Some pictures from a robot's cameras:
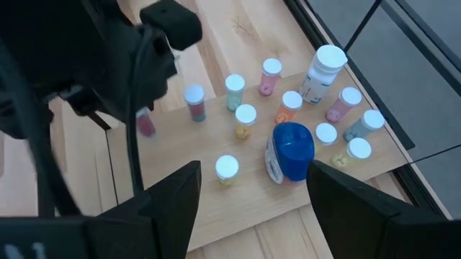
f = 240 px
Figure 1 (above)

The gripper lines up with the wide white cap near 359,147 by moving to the right.
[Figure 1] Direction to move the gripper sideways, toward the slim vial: right.
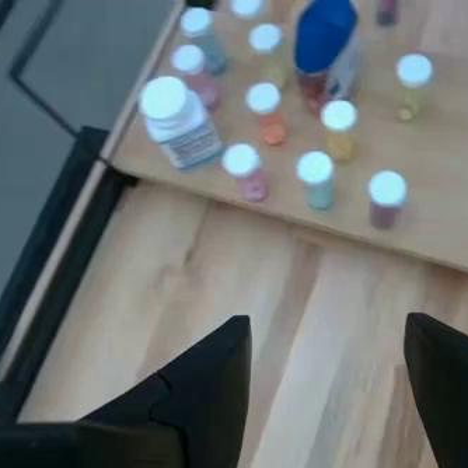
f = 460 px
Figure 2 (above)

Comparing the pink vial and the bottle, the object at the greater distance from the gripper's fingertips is the pink vial.
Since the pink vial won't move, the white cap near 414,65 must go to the left in the image to meet it.
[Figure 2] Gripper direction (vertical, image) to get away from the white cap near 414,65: down.
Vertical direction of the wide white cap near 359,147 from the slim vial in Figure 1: down
